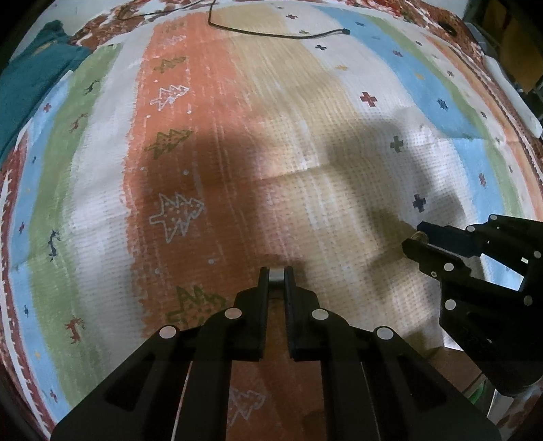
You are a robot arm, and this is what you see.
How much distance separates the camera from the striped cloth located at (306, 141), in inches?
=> About 6.0 inches from the camera.
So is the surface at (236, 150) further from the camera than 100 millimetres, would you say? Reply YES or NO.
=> YES
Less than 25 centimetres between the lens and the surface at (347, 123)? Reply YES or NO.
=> YES
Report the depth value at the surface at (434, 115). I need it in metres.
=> 0.173 metres.
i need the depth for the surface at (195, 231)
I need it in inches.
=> Close to 5.2 inches.
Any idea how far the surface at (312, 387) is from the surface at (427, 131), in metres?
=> About 0.254 metres, straight-line.
